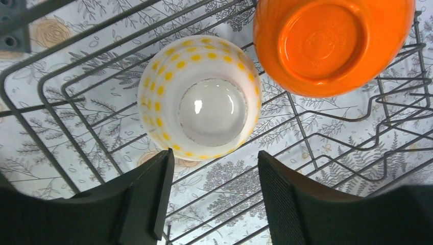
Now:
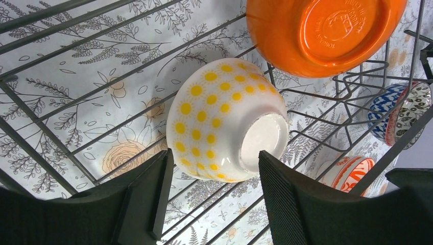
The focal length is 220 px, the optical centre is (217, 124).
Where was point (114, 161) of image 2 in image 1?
hidden
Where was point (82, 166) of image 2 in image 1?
[122, 165]
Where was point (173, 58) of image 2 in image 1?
hidden
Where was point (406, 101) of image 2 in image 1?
out of view
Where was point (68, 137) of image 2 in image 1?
[113, 142]
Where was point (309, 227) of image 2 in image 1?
on the gripper
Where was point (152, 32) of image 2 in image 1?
hidden
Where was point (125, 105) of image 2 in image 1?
hidden
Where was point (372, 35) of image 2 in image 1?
[358, 50]
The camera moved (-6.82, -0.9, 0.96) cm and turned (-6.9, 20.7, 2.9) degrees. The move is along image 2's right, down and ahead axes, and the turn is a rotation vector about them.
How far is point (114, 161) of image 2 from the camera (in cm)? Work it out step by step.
Match in image 1: hidden, so can't triangulate
Estimated depth ≈ 19.5 cm
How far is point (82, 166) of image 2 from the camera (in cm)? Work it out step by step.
Match in image 1: (122, 165)
Lens distortion: small
Without the rotation = (122, 165) rotated by (6.9, -20.7, -2.9) degrees = (10, 153)
Disparity in x = 10 - 82 = -72 px
Pixels from centre = 10 - 217 = -207 px
Depth = (focal length * move right - pixels from centre * move ahead) / disparity = (220 * (-6.82) - (-207) * 0.96) / (-72) = (-1500.4 - (-198.72)) / (-72) = -1301.68 / (-72) = 18.1 cm
